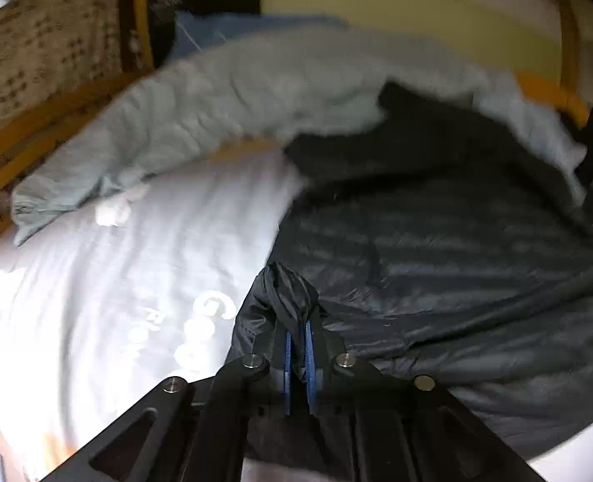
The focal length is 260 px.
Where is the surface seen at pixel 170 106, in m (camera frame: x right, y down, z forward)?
(-0.290, -0.313, 0.484)

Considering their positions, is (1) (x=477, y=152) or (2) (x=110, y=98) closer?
(1) (x=477, y=152)

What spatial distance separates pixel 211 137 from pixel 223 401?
1.691ft

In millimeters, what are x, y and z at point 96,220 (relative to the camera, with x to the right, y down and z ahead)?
(-314, -33, 312)

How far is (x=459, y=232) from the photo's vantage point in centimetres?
23.2

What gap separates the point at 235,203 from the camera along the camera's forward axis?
321 millimetres

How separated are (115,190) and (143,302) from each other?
12.21 inches

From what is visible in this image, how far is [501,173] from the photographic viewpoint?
328 millimetres

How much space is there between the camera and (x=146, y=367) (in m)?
0.154

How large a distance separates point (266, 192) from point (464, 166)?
12.74 inches

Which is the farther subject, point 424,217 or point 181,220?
point 181,220

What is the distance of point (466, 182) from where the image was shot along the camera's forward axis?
1.008ft

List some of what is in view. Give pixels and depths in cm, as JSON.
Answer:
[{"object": "jacket", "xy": [460, 266], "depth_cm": 19.5}, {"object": "bed", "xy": [85, 282], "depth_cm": 21.4}, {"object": "light blue blanket", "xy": [218, 103], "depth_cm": 48.3}]

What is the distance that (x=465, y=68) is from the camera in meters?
0.489

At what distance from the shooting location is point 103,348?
0.160 m

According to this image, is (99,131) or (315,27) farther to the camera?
(315,27)

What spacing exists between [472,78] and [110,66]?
4.183 feet

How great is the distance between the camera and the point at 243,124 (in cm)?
49.9
